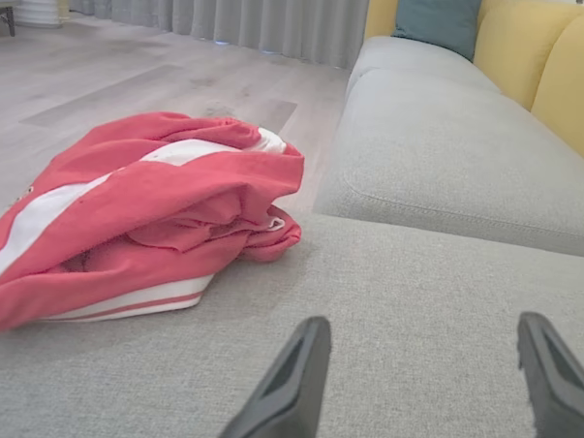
Q1. how much farther is point (119, 12) compared to point (39, 271)
A1. About 3.58 metres.

Q2. What depth would a depth sensor at the camera report for point (261, 64)?
A2. About 3.31 metres.

Q3. closest to cam between point (447, 85) and point (52, 36)?
A3. Point (447, 85).

